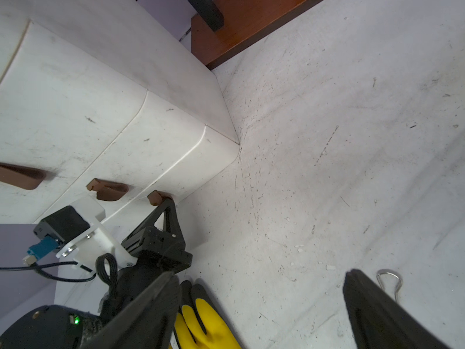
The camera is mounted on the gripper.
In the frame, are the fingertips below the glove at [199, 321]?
no
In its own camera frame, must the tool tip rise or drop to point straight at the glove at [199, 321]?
down
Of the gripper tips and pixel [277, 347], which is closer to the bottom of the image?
pixel [277, 347]
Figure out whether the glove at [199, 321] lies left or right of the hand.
left
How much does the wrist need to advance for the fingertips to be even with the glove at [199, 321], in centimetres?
8.6 cm
